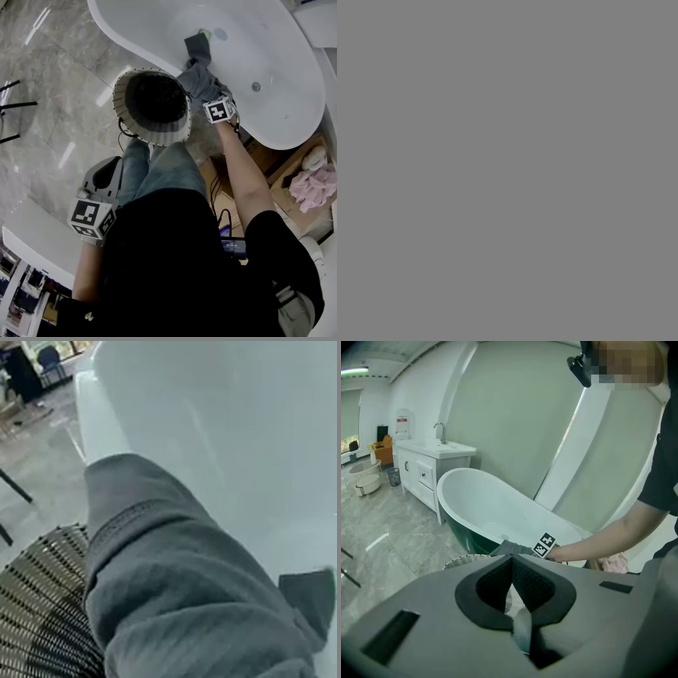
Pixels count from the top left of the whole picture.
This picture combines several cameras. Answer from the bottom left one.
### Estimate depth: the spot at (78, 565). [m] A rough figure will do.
~0.51 meters.

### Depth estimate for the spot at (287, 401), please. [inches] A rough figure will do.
~23 inches.

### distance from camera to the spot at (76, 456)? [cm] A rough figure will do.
~184 centimeters.

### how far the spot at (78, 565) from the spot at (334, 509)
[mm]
~659 millimeters.

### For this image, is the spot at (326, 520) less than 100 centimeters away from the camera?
Yep.

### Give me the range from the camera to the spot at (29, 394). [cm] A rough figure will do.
~436 centimeters.

